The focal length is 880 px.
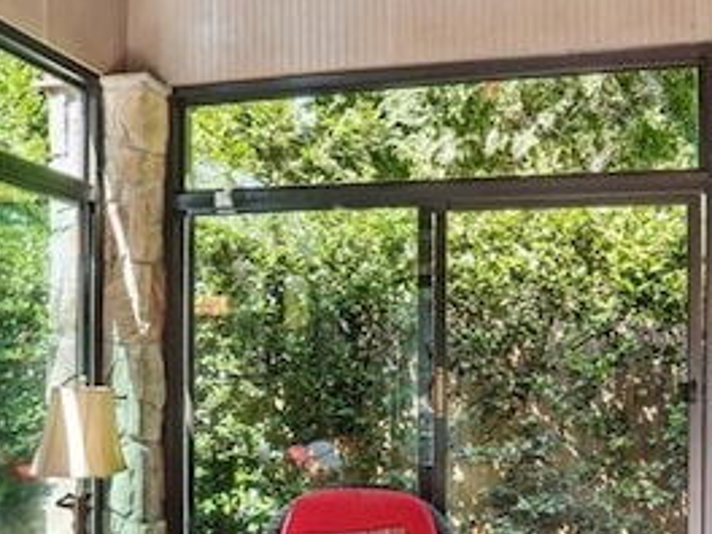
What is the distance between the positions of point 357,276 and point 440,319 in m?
0.45

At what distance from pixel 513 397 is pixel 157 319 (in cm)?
175

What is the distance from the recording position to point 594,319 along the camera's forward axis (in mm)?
3813

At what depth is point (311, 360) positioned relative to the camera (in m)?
4.14

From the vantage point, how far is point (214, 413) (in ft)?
14.0

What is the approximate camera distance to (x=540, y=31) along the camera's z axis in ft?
12.9

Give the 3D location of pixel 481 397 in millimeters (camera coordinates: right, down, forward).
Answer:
(566, 595, 3897)

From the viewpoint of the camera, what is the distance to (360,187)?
13.5 feet

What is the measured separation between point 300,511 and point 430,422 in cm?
81

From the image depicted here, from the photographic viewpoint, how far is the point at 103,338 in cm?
423

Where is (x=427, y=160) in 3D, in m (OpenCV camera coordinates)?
(0.33, -0.47, 4.07)

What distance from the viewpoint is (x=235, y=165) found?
14.3ft

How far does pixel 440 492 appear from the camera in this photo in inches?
153

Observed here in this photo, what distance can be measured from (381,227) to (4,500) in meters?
1.99

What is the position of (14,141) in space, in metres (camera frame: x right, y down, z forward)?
(-1.42, -0.51, 3.82)

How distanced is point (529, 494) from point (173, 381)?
1799 mm

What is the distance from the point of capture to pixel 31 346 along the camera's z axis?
3794mm

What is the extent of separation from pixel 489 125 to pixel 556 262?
0.69 meters
